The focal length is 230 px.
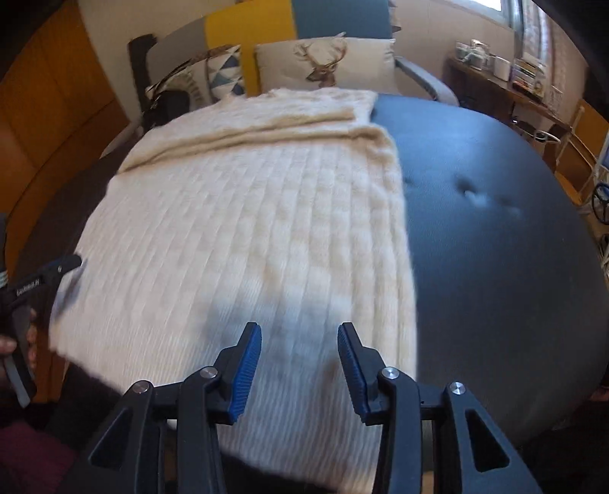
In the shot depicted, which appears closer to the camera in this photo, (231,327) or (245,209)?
(231,327)

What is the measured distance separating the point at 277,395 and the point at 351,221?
0.131 metres

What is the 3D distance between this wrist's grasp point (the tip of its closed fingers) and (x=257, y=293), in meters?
0.039

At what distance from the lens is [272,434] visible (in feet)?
0.329

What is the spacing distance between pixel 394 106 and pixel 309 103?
0.480 feet

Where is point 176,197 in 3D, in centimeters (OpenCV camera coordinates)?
(-13.8, -6.9, 22.2)

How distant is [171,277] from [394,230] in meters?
0.180

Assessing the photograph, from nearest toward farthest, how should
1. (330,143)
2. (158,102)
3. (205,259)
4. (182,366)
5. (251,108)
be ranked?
(182,366) → (205,259) → (330,143) → (251,108) → (158,102)

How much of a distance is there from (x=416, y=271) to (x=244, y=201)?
6.03 inches

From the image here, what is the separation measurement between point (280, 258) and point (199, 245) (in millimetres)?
72

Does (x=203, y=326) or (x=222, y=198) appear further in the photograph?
(x=222, y=198)

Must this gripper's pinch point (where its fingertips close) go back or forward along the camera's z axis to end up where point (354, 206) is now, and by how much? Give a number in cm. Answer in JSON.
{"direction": "forward", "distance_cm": 5.2}

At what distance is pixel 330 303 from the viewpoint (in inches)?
5.48

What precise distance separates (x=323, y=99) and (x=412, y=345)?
1.126 feet

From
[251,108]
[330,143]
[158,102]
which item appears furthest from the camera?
[158,102]

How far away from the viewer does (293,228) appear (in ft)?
0.572

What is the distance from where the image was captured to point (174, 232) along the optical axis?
0.630 feet

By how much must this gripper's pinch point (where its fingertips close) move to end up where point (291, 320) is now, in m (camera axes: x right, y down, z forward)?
(-0.008, 0.000, 0.007)

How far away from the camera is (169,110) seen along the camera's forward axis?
62.5 centimetres

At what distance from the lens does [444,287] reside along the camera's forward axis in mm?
137

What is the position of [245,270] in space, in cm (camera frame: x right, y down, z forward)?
(-4.0, 0.7, 15.9)

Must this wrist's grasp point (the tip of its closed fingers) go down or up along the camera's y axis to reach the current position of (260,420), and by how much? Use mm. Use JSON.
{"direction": "down", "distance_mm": 53}

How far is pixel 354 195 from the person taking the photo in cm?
18.6

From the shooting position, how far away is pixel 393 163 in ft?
0.671

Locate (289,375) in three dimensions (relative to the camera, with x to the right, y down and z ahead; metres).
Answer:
(-0.007, 0.065, 0.118)

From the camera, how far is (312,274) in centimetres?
15.2

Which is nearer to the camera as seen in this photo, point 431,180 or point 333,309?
point 333,309
